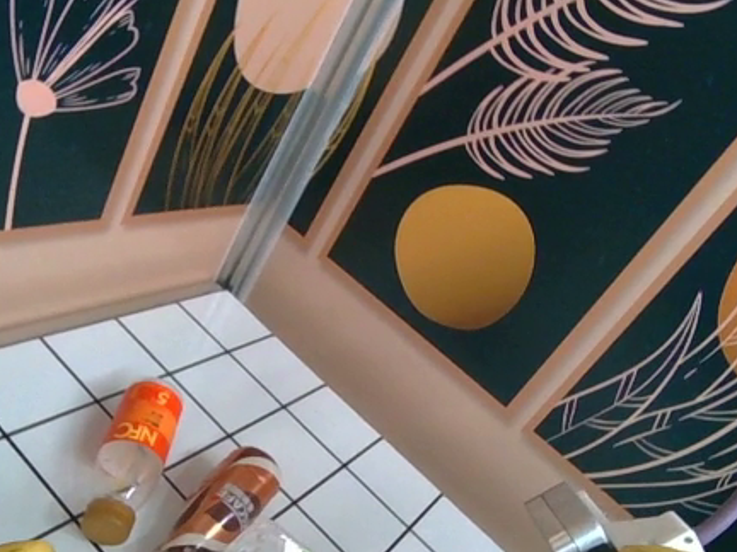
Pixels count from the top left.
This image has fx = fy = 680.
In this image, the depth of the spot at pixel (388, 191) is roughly 0.86m.
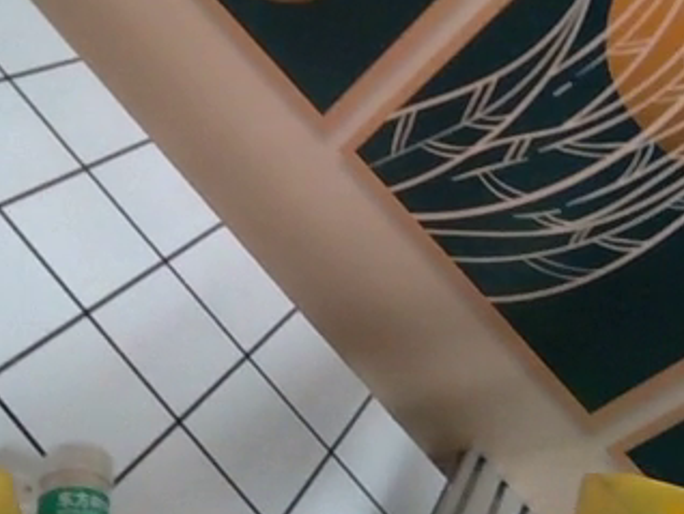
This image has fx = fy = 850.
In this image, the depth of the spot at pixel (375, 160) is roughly 0.75m.
